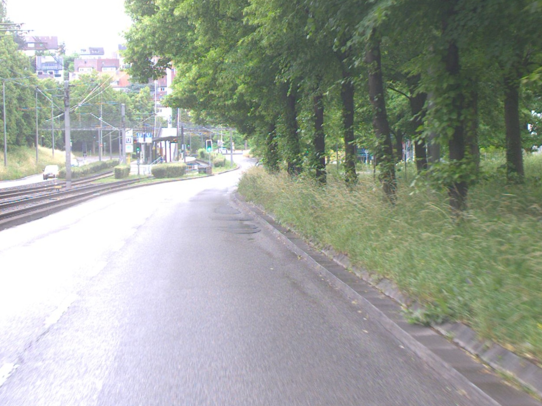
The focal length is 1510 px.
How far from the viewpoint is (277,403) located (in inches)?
380

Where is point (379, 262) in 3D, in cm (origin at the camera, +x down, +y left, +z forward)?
(71, -129, 1813)

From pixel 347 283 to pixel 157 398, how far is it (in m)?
9.60

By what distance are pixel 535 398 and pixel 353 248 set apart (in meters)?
12.8

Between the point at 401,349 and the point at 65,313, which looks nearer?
the point at 401,349

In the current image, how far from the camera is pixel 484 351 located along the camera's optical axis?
11.4m

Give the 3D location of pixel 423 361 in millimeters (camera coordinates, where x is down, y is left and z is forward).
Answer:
(1210, -1166, 11697)

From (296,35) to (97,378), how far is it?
21728 mm

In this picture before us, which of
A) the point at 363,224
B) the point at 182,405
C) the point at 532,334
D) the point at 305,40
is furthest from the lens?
the point at 305,40

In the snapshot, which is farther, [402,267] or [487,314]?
[402,267]

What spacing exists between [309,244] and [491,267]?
12.8 m

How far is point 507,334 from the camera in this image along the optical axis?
11.0 meters

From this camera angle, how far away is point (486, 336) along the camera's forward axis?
451 inches

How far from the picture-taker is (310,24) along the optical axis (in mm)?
31777

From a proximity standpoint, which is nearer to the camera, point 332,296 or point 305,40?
point 332,296

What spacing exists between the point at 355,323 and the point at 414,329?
4.76 ft

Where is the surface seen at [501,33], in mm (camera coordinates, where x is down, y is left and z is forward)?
(-2042, -2793, 18446)

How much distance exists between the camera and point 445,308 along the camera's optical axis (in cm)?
1299

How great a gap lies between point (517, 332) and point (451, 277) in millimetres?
3130

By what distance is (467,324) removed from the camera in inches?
494

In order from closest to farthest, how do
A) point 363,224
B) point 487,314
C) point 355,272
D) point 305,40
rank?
point 487,314, point 355,272, point 363,224, point 305,40

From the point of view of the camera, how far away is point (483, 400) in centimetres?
961

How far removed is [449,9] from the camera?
1890 cm
